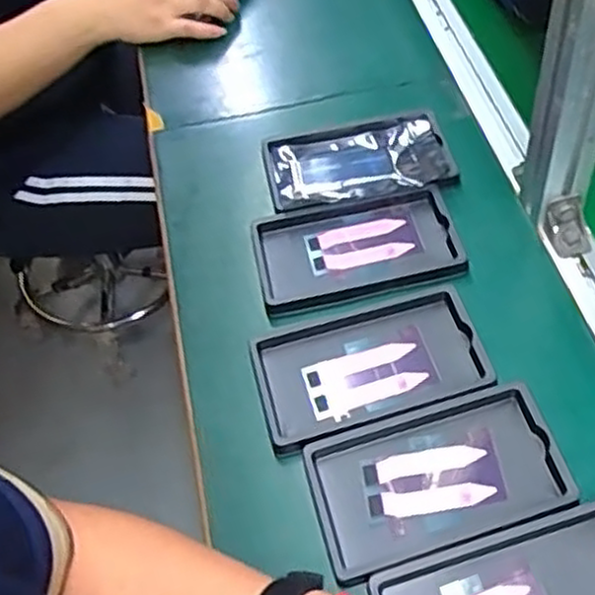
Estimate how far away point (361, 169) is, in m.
0.64
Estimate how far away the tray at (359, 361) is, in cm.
53.2
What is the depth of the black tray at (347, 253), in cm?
59.3
